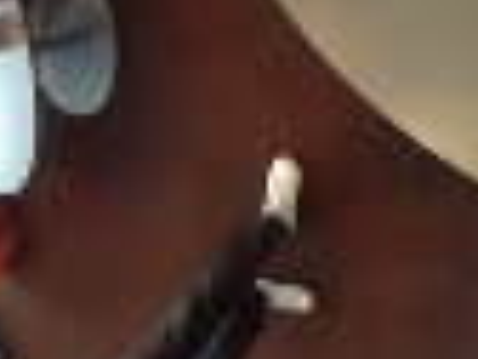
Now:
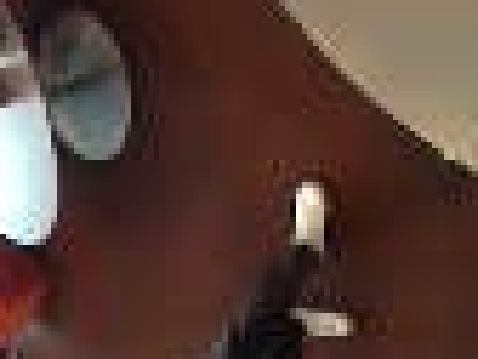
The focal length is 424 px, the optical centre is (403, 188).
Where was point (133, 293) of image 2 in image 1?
[102, 254]
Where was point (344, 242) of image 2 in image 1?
[314, 219]
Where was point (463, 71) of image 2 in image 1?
[435, 53]
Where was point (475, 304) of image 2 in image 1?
[439, 293]
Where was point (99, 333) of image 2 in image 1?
[65, 291]
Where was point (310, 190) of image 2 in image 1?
[283, 165]
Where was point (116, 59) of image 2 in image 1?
[106, 17]
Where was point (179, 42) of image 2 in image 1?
[169, 5]
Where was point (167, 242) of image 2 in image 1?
[140, 205]
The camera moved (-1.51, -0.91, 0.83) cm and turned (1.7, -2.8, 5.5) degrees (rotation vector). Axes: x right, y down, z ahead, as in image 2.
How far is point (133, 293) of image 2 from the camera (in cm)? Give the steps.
In image 1: (102, 254)
Lens distortion: too large to triangulate
Depth ≈ 181.3 cm
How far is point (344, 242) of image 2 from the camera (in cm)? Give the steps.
In image 1: (314, 219)
Lens distortion: small
Without the rotation = (314, 219) rotated by (-1.7, 2.8, -5.5) degrees = (339, 239)
Disparity in x = 339 - 344 = -5 px, too small to triangulate
Depth ≈ 139.1 cm
